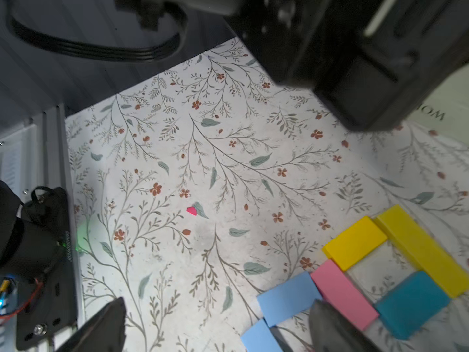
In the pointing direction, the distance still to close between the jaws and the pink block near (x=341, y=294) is 0.09 m.
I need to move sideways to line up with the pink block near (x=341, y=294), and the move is 0.12 m to the right.
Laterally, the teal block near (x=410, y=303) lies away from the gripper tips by 0.18 m to the right.
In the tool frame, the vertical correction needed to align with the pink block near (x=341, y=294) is 0.10 m down.
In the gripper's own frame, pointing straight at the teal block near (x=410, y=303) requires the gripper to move down.
